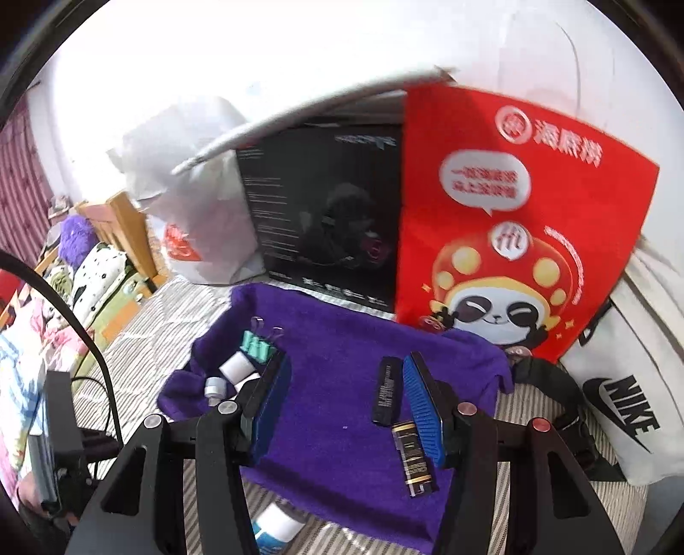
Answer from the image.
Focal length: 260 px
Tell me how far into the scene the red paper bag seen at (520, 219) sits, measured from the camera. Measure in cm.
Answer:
17.7 cm
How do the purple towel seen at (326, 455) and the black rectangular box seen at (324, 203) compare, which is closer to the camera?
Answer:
The purple towel
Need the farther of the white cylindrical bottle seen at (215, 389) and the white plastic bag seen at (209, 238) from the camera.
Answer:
The white plastic bag
